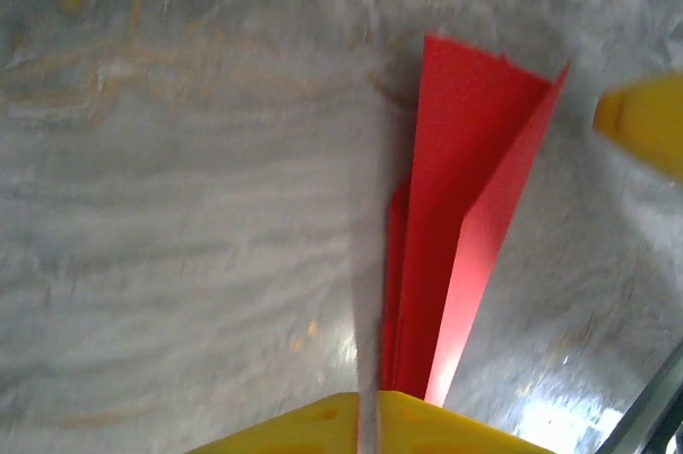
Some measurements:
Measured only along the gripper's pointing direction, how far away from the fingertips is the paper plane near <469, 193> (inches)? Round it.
3 in or so.
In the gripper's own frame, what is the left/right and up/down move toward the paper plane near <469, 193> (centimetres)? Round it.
Move the gripper 4 cm right and 2 cm up.
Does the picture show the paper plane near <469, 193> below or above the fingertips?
In the picture, the paper plane near <469, 193> is above the fingertips.
